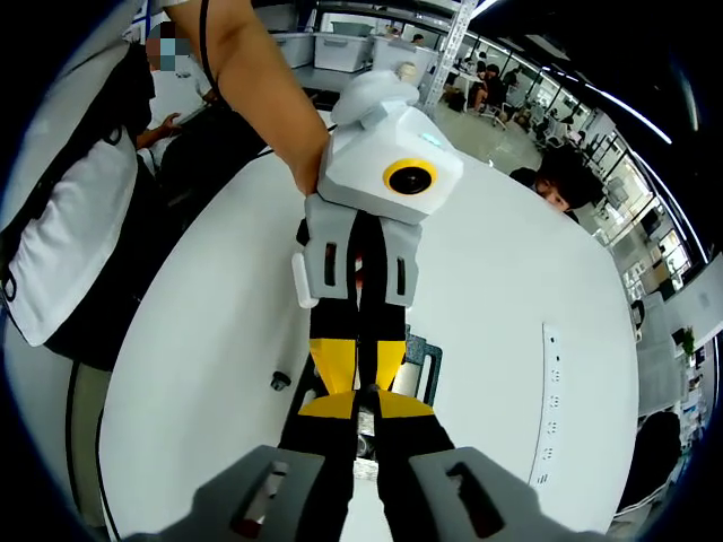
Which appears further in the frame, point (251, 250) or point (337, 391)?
point (251, 250)

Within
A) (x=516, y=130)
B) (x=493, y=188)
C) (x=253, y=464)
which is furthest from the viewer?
(x=516, y=130)

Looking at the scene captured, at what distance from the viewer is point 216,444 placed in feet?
0.529

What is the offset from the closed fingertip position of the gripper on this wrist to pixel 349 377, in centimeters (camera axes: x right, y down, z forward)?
(-1.3, -0.6, 0.2)

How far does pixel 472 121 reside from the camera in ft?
9.052

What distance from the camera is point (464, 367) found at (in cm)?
25.4

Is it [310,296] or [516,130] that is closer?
[310,296]

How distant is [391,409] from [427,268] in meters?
0.248

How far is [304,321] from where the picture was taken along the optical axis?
24.8 cm

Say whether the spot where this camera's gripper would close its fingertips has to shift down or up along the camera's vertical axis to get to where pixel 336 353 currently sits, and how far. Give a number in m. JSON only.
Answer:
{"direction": "up", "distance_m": 0.021}

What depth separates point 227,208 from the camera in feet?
0.992

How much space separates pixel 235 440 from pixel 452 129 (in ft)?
10.425

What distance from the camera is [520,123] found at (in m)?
3.261

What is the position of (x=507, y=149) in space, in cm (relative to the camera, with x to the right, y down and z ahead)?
(197.0, -179.4, 251.8)

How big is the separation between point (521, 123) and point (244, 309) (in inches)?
213.74

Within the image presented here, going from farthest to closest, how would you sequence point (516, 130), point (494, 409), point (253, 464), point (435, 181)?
1. point (516, 130)
2. point (494, 409)
3. point (435, 181)
4. point (253, 464)

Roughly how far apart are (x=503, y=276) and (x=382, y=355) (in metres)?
0.294

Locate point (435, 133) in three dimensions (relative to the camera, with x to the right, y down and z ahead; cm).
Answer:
(3.8, -7.9, 10.9)

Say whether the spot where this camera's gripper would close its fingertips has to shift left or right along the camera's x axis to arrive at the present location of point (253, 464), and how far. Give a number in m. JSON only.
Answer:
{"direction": "left", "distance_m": 0.035}

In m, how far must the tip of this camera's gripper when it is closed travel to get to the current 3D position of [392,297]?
0.058

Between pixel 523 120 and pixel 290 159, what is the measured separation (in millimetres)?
5328

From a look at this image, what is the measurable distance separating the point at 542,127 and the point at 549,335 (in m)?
4.823

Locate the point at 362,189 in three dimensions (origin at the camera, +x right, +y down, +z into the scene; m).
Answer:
(-0.002, -0.051, 0.128)

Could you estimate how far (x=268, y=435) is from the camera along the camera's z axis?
18.1 cm

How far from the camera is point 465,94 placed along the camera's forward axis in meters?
2.623

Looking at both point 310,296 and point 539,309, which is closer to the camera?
point 310,296

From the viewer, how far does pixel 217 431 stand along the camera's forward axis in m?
0.169
